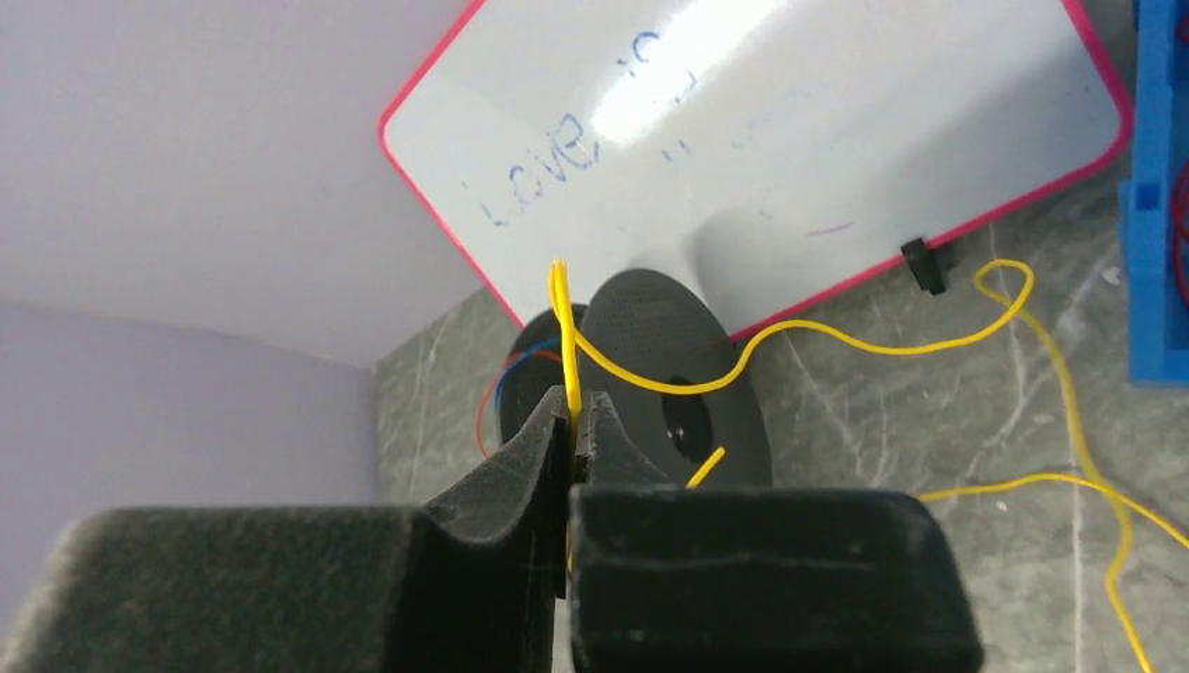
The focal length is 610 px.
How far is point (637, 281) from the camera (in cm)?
37.9
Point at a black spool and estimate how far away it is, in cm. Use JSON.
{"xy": [673, 407], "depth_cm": 36.8}
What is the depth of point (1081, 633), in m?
0.311
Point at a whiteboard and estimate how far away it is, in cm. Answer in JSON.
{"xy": [785, 128], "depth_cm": 37.0}
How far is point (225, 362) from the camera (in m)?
0.734
